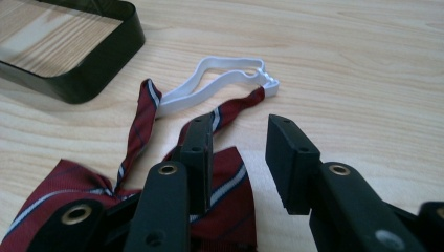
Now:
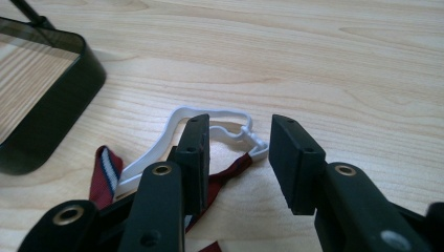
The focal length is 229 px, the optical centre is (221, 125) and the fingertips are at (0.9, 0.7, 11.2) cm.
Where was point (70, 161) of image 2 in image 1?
[116, 96]
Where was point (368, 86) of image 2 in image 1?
[359, 52]
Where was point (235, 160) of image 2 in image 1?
[252, 91]
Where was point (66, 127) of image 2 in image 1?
[114, 71]
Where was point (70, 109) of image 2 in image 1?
[116, 61]
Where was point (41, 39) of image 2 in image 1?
[94, 9]
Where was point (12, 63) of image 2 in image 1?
[70, 26]
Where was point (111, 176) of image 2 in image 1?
[154, 98]
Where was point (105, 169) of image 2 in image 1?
[149, 93]
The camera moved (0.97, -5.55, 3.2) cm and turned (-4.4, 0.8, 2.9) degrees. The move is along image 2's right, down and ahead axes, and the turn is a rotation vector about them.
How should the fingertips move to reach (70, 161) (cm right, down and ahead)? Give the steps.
Same point in image 1: (116, 96)
Lens distortion: small
Without the rotation = (116, 96) rotated by (4.4, -0.8, -2.9) degrees = (109, 83)
Parallax in y = 83 - 161 = -78 px
Pixels from centre = 83 - 125 = -42 px
Depth = (focal length * move down - pixels from centre * move ahead) / parallax = (229 * (-5.55) - (-42) * 3.2) / (-78) = (-1270.95 - (-134.4)) / (-78) = -1136.55 / (-78) = 14.6 cm
Right of the camera = (x - centre x) * depth / focal length = (70 - 221) * 14.6 / 229 = -9.6 cm
Down from the camera = (y - centre y) * depth / focal length = (161 - 125) * 14.6 / 229 = 2.3 cm
From the fingertips = (right, down, depth) - fingertips = (-9.6, 2.3, 14.6) - (0.9, 0.7, 11.2) = (-10.5, 1.6, 3.4) cm
If I closed now, would that point be between the fingertips? no
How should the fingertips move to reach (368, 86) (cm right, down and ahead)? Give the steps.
Same point in image 1: (359, 52)
Lens distortion: small
Without the rotation = (359, 52) rotated by (4.4, -0.8, -2.9) degrees = (354, 26)
Parallax in y = 26 - 86 = -60 px
Pixels from centre = 26 - 125 = -99 px
Depth = (focal length * move down - pixels from centre * move ahead) / parallax = (229 * (-5.55) - (-99) * 3.2) / (-60) = (-1270.95 - (-316.8)) / (-60) = -954.15 / (-60) = 15.9 cm
Right of the camera = (x - centre x) * depth / focal length = (368 - 221) * 15.9 / 229 = 10.2 cm
Down from the camera = (y - centre y) * depth / focal length = (86 - 125) * 15.9 / 229 = -2.7 cm
From the fingertips = (right, down, depth) - fingertips = (10.2, -2.7, 15.9) - (0.9, 0.7, 11.2) = (9.3, -3.4, 4.7) cm
If I closed now, would that point be between the fingertips? no
